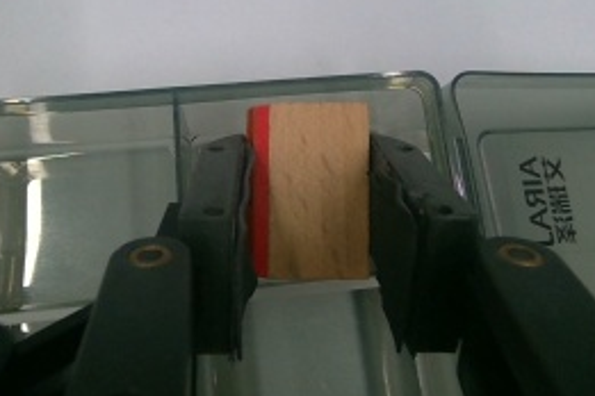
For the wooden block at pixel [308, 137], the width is 2 cm.
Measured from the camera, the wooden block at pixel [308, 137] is 9 cm away.
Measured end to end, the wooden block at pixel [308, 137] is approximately 3 cm.
